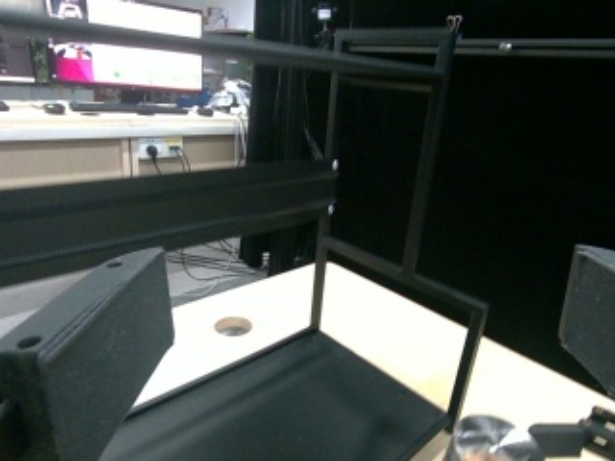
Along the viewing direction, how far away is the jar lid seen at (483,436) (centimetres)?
The jar lid seen at (483,436) is at a depth of 24.6cm.
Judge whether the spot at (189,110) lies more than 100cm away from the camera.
Yes.
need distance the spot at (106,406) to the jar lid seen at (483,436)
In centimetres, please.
The estimated distance from the jar lid seen at (483,436) to the spot at (106,406) is 24.5cm.
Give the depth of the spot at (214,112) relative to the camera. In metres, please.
In this image, the depth of the spot at (214,112) is roughly 1.927m.
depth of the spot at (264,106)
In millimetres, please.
In camera coordinates, the spot at (264,106) has a depth of 1407mm.
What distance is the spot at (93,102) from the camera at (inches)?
From the viewpoint of this photo, the spot at (93,102) is 68.9in away.
